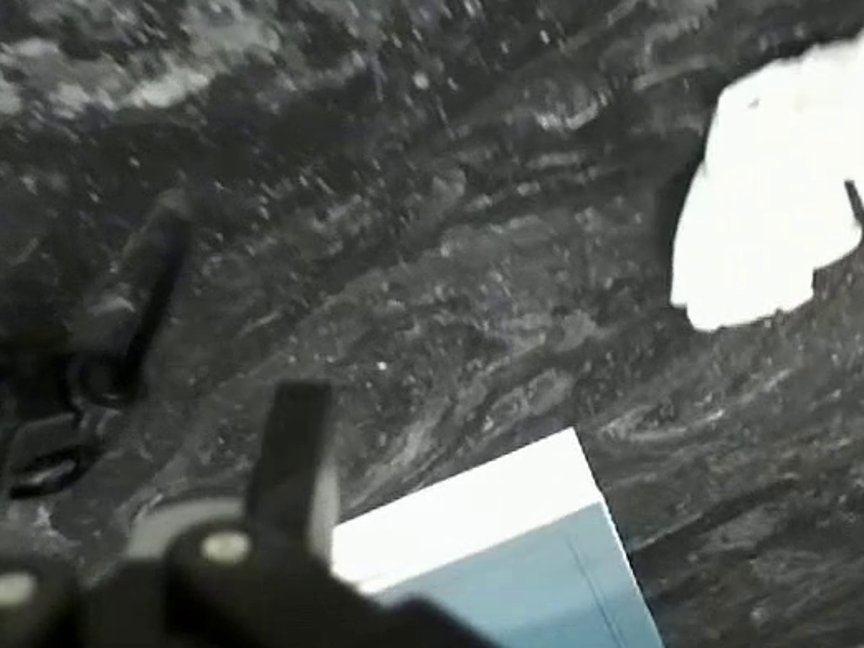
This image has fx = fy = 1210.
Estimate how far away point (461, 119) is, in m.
0.305
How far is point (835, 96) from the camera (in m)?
0.308
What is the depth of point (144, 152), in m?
0.286
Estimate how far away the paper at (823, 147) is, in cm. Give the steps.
Physical span ≈ 5.3 cm
Opposite edges: (789, 59), (860, 242)
Span in the image = sqrt((860 - 789)^2 + (242 - 59)^2) = 196 px
Depth = focal length * physical span / span in the image = 1210 * 5.3 / 196 = 32.7 cm
